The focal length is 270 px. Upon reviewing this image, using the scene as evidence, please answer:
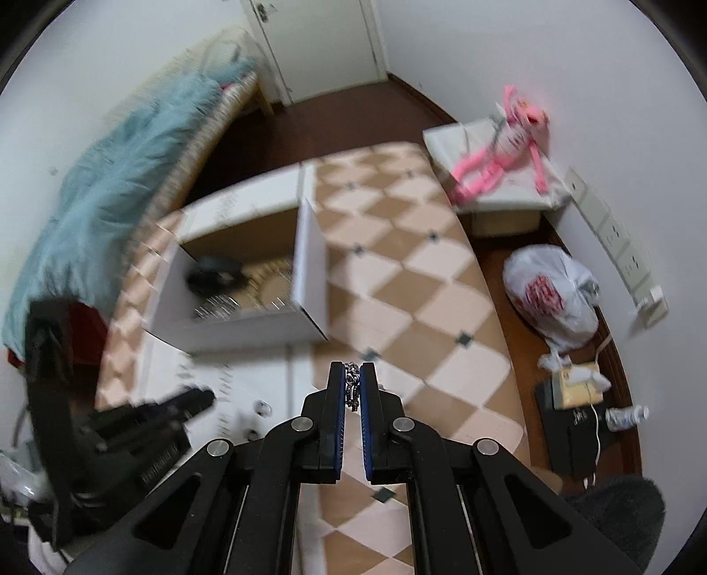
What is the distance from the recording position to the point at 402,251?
0.931ft

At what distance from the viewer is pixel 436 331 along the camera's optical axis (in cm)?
23.3

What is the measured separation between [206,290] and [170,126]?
2.582 feet

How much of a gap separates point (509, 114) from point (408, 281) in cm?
70.8

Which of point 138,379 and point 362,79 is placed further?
point 362,79

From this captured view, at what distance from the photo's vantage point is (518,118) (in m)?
0.520

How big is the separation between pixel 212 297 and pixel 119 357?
21.5 cm

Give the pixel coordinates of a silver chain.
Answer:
(352, 389)

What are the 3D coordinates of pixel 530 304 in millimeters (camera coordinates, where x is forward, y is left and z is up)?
(533, -415, -6)

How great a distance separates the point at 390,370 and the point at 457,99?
51.79 inches

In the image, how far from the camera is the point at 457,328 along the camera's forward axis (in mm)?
229

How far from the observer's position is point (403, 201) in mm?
322

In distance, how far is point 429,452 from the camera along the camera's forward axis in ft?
0.202

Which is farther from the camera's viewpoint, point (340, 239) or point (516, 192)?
point (516, 192)

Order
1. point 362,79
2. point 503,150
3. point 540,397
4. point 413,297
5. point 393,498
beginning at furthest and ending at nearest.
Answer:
point 362,79, point 503,150, point 540,397, point 413,297, point 393,498

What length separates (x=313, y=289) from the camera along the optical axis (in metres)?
0.227

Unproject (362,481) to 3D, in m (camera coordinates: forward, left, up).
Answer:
(0.184, -0.009, -0.144)

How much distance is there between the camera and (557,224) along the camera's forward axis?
632 millimetres
